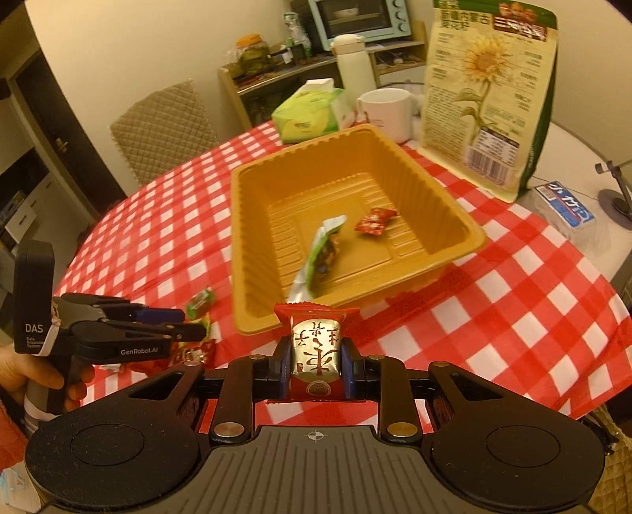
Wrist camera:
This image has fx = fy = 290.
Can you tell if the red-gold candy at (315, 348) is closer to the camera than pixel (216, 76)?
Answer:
Yes
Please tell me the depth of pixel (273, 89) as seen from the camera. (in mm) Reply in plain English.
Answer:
Looking through the camera, pixel (273, 89) is about 1276 mm away.
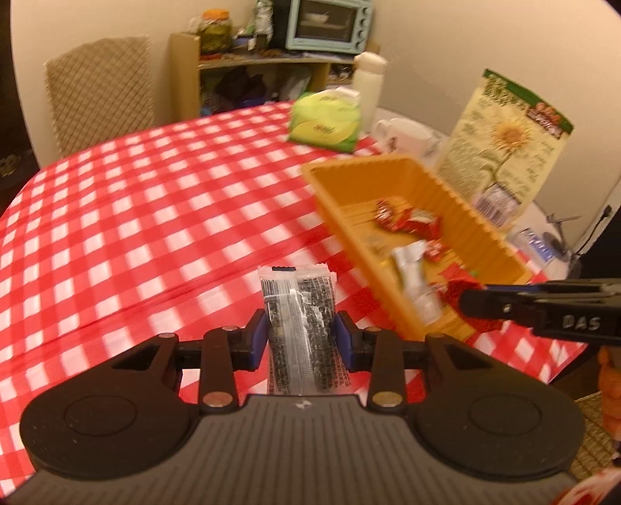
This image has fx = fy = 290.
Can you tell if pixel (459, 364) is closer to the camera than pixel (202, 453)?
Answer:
No
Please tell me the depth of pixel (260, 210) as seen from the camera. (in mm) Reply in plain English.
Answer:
Looking through the camera, pixel (260, 210) is about 392 mm away.
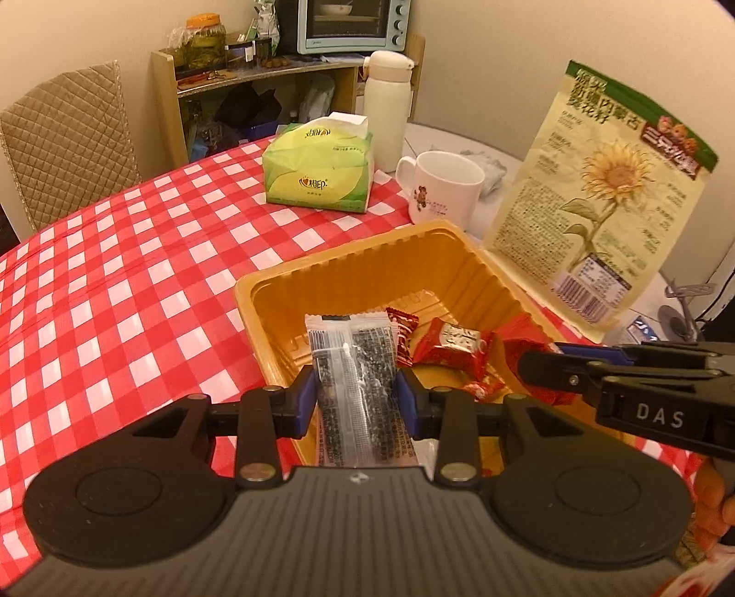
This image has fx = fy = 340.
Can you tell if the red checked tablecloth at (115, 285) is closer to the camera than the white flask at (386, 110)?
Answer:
Yes
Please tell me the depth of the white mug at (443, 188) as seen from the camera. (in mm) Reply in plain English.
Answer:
Looking through the camera, the white mug at (443, 188) is about 355 mm away.
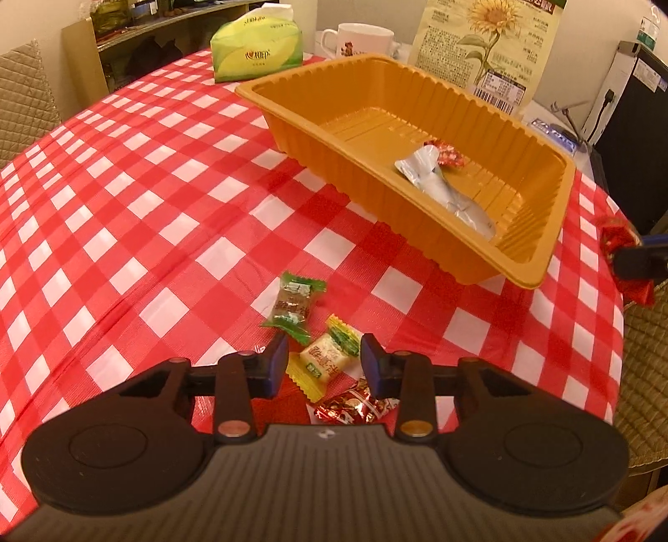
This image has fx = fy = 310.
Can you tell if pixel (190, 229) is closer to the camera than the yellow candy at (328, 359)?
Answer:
No
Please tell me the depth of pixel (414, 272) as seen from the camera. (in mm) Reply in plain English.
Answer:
Looking through the camera, pixel (414, 272) is about 217 mm away.
